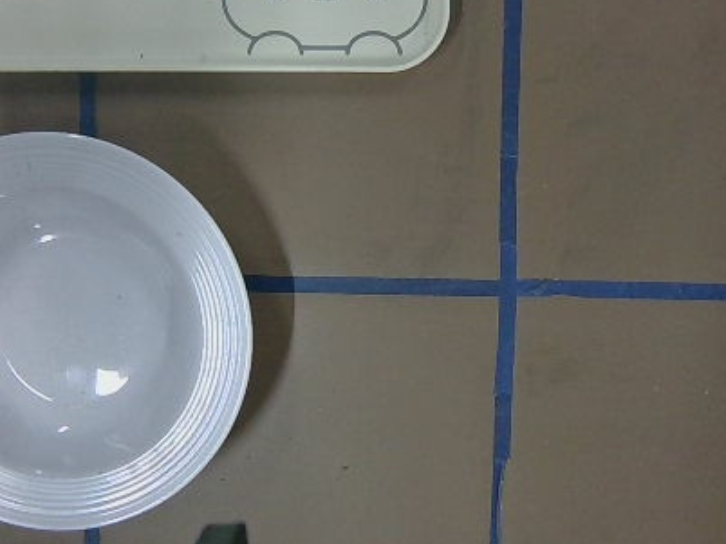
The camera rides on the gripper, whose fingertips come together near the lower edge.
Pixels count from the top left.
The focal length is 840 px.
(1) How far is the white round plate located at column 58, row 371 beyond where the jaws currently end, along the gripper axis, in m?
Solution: 0.326 m.
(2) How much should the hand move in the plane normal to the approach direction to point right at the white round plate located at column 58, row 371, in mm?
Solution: Left: 237 mm and down: 55 mm.
